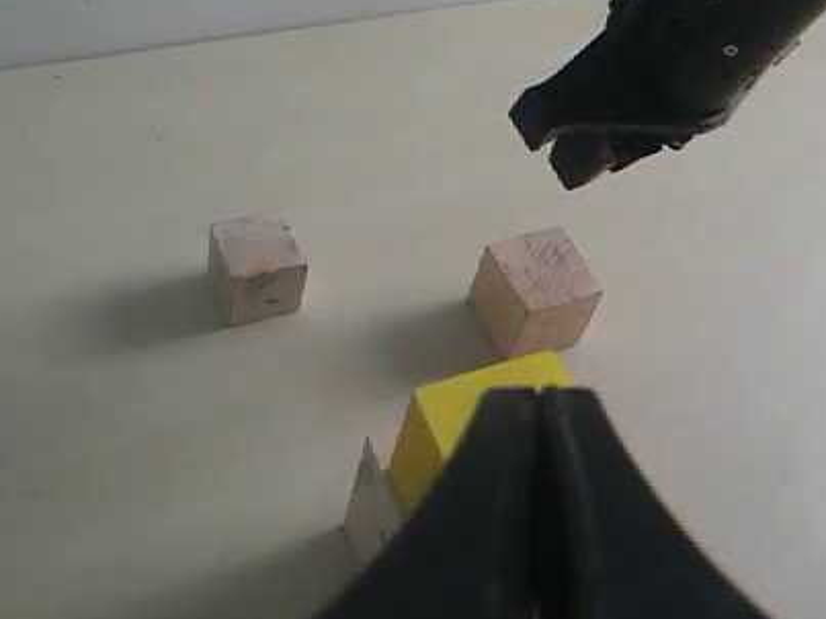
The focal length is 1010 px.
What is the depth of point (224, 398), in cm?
50.2
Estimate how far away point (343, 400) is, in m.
0.52
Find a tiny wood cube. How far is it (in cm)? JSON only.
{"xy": [533, 296], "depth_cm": 53.1}
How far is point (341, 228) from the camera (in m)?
0.60
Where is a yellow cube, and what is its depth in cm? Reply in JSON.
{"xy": [443, 408], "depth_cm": 36.6}
